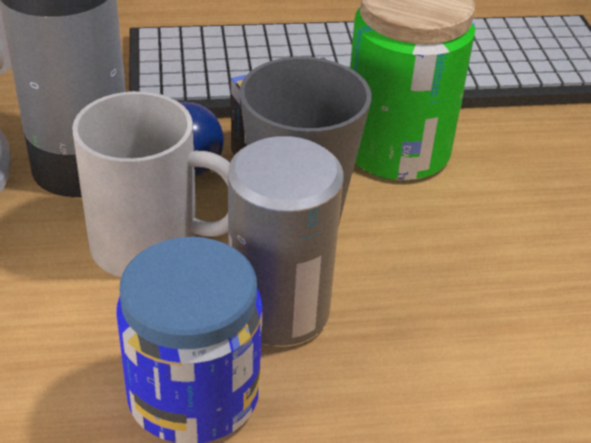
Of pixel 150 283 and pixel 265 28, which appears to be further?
pixel 265 28

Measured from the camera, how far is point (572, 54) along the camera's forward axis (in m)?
0.84

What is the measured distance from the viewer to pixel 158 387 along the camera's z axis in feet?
1.63

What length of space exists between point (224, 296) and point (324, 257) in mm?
83

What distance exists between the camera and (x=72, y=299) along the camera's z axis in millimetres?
612

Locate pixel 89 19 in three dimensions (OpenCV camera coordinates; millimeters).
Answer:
(-133, -130, 600)

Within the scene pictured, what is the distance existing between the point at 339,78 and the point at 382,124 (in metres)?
0.07

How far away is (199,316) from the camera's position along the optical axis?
0.48 m

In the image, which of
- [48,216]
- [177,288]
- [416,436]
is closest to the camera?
[177,288]

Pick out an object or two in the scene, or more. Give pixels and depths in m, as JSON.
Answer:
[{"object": "mug", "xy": [139, 186], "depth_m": 0.575}]

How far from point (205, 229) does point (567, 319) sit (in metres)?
0.25

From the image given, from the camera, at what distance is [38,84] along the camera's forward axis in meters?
0.62

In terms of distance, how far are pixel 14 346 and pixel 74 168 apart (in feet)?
0.48

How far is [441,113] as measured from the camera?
67.8 cm

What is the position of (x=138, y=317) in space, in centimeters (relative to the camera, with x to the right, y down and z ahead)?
(-8.0, 4.9, 47.5)

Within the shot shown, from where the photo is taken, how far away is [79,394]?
556 millimetres

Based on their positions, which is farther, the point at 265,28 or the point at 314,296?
the point at 265,28

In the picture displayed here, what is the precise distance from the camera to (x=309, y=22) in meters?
0.86
